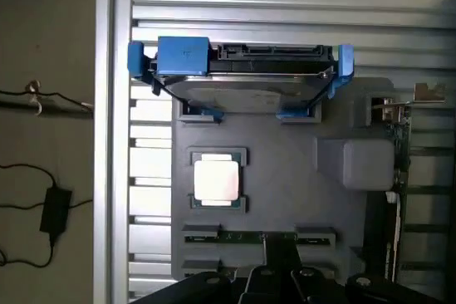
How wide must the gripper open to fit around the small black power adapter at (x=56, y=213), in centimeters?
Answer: About 9.2 cm.
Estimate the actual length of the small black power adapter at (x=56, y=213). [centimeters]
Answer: 21.4 cm, roughly.
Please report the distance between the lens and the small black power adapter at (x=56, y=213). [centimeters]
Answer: Roughly 118.1 cm.
